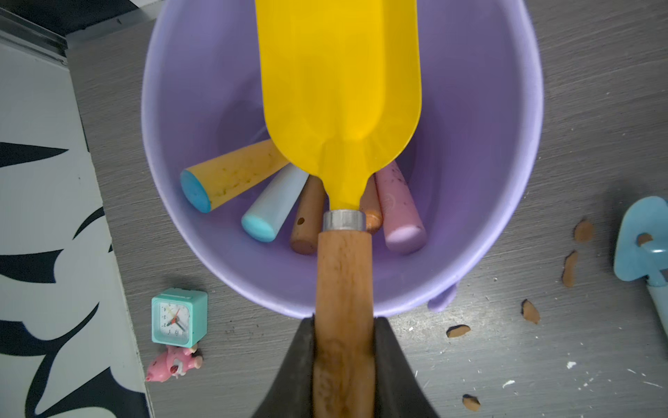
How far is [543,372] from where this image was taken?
28.5 cm

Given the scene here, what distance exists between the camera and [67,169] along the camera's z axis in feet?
1.106

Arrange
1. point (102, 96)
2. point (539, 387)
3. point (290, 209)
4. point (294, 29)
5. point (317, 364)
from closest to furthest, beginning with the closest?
point (317, 364) < point (294, 29) < point (290, 209) < point (539, 387) < point (102, 96)

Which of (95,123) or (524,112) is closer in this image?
(524,112)

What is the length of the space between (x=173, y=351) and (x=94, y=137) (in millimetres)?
310

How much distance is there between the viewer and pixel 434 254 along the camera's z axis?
0.440ft

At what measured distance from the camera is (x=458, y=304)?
0.291 m

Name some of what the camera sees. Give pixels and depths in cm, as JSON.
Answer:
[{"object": "yellow trowel", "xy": [339, 91], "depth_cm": 10.1}, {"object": "pink toy", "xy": [173, 363], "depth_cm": 31.5}, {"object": "small teal clock", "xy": [179, 316], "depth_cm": 30.6}]

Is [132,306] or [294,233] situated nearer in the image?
[294,233]

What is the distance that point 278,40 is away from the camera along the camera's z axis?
9.9cm

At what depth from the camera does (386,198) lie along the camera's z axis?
16.3 cm

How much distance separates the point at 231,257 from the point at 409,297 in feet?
0.336

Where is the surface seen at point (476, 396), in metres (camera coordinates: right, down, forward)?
(0.172, 0.231, 0.295)

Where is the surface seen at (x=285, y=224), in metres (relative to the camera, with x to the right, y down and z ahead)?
(-0.044, 0.017, 0.187)

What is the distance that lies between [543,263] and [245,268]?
0.329 metres

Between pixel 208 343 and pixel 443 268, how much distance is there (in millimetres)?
359

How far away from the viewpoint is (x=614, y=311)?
0.889ft

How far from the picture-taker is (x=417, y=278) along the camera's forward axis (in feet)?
0.417
